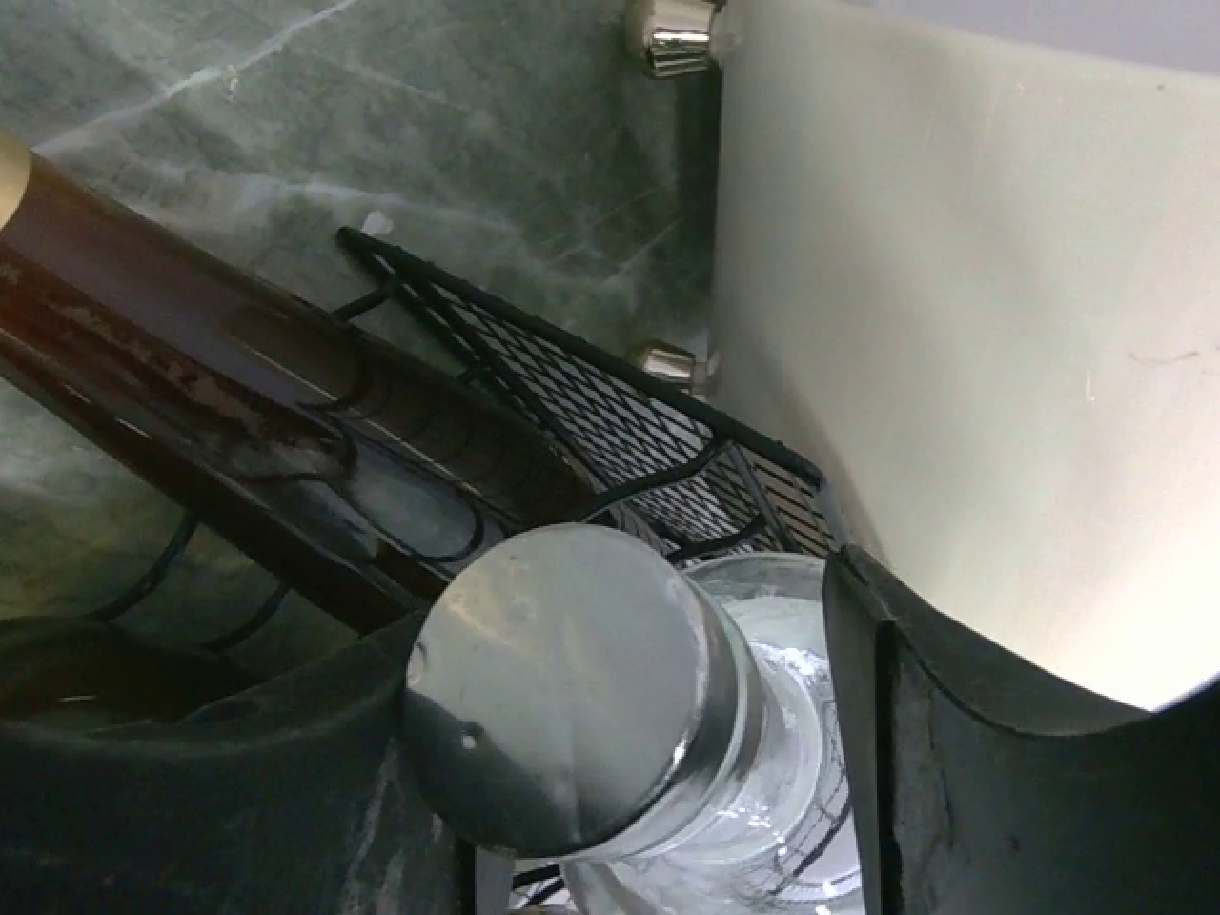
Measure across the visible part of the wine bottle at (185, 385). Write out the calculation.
Real size ≈ 4.3 cm
Edge pixels: (133, 472), (251, 275)
Apparent size = √((251 - 133)² + (472 - 275)²) = 230 px
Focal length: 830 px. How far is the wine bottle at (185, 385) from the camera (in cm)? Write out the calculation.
Distance = focal length × real size / apparent size = 830 × 4.3 / 230 = 15.5 cm
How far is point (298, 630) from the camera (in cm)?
25.4
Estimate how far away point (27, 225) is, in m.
0.119
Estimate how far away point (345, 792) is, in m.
0.068
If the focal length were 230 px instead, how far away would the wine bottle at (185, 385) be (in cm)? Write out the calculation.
Distance = focal length × real size / apparent size = 230 × 4.3 / 230 = 4.3 cm
